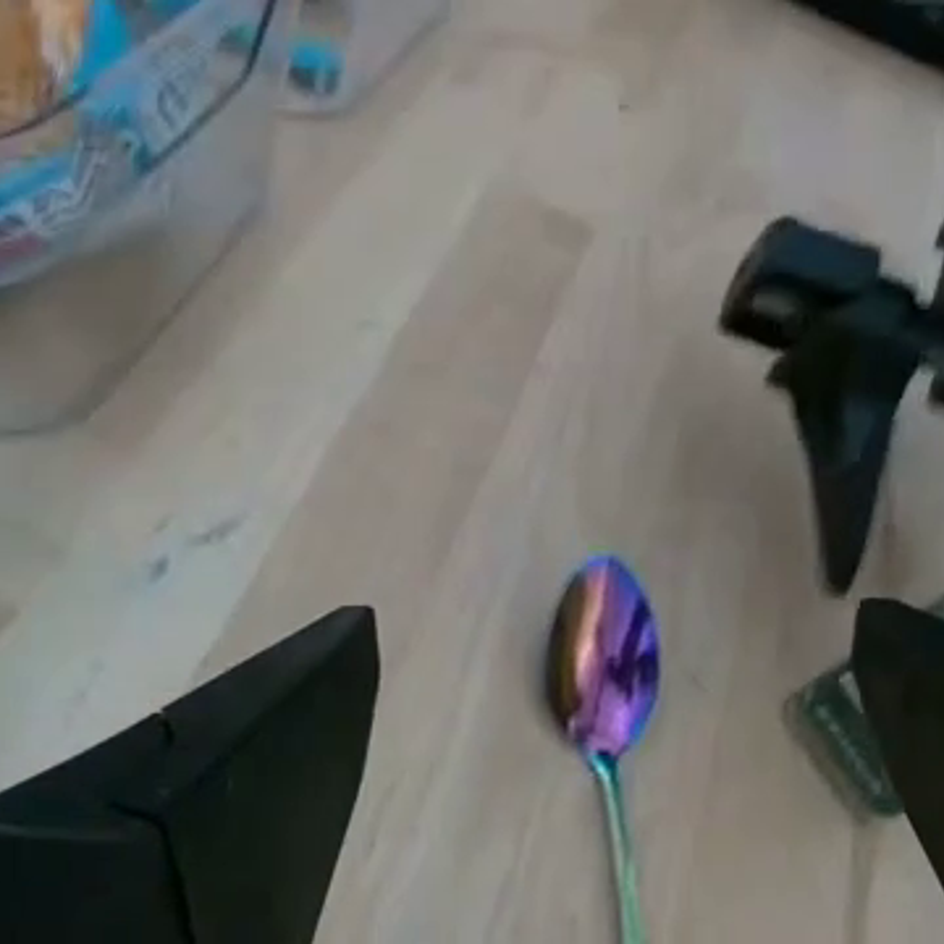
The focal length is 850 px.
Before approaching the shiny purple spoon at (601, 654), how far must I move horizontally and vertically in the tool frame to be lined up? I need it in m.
0.009 to the right; 0.071 down
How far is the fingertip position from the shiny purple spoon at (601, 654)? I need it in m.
0.131
